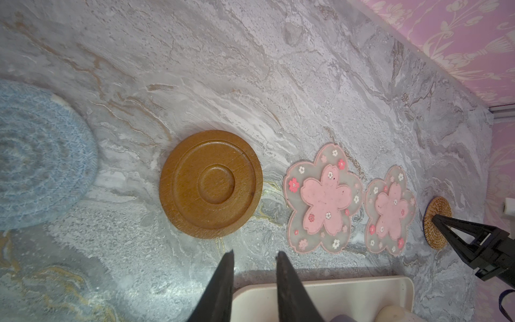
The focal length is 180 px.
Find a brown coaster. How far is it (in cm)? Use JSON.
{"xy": [212, 175], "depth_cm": 19.7}
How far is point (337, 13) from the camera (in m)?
0.275
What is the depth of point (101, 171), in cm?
16.4
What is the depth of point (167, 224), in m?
0.186
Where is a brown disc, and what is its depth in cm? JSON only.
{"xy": [438, 206], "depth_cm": 39.4}
